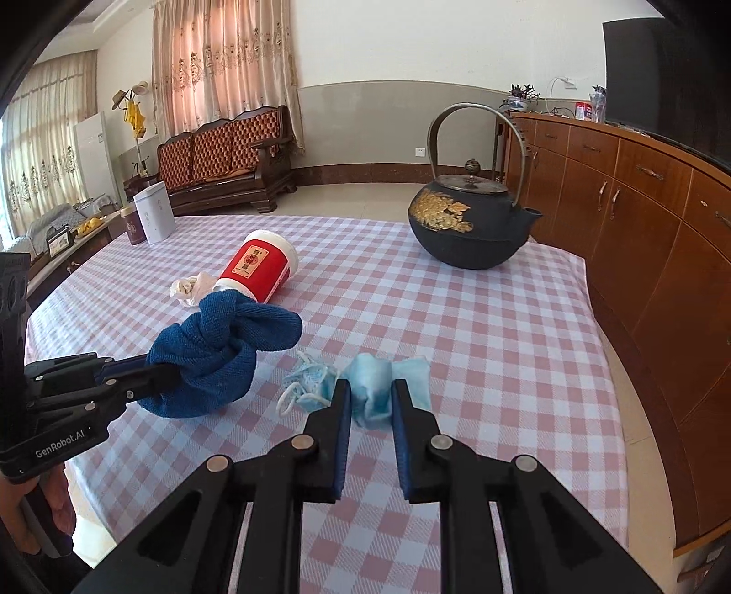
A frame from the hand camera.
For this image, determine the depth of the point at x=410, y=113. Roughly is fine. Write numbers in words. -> one hundred ninety centimetres
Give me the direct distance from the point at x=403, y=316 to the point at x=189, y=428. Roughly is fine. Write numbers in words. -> twenty-one centimetres
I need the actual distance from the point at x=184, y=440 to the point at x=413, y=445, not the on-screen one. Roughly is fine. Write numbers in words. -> eighteen centimetres
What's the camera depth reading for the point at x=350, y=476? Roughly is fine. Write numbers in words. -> fifteen centimetres
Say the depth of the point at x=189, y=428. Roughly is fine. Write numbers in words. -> seventeen centimetres
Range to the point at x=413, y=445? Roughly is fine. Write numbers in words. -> eight centimetres
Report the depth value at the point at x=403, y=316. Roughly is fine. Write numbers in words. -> twenty-five centimetres
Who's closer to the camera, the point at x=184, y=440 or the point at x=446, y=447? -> the point at x=446, y=447
